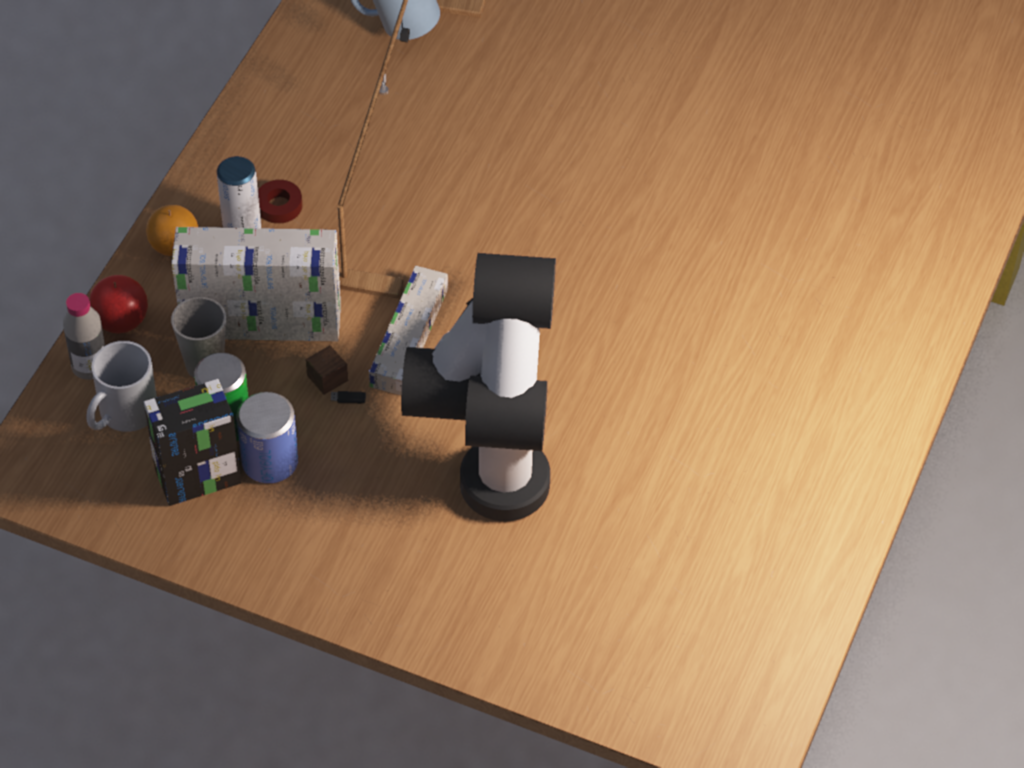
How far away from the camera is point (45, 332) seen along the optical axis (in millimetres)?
4815

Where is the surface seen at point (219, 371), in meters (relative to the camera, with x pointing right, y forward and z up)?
(-0.379, 3.480, 0.016)

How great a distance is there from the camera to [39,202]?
4994 millimetres

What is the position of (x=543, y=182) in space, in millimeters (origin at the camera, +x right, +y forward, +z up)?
(45, 3838, 288)

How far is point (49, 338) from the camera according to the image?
15.770 ft

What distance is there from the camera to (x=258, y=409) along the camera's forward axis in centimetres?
346.0

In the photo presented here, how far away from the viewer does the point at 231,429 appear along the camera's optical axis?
3.421 m

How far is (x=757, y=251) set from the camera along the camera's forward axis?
3768mm

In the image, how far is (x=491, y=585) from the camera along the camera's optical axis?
135.29 inches

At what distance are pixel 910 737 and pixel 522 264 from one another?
140.0cm

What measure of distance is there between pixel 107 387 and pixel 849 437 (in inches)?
38.68

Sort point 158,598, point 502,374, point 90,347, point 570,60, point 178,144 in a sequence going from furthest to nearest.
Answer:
point 178,144
point 158,598
point 570,60
point 90,347
point 502,374

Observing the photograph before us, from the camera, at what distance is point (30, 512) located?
3.493 meters

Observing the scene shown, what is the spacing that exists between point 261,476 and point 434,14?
32.37 inches

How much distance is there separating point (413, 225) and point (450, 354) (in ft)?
1.457

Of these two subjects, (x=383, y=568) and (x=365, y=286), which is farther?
(x=365, y=286)

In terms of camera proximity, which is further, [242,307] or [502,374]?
[242,307]
